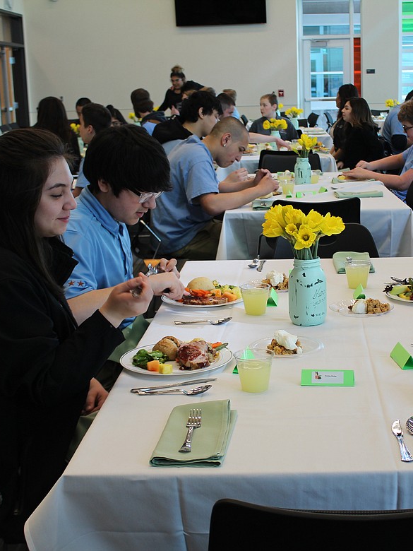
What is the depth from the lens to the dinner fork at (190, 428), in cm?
137.9
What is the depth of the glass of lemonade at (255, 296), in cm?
211.1
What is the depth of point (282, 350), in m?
1.806
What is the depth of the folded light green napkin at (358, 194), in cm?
435.5
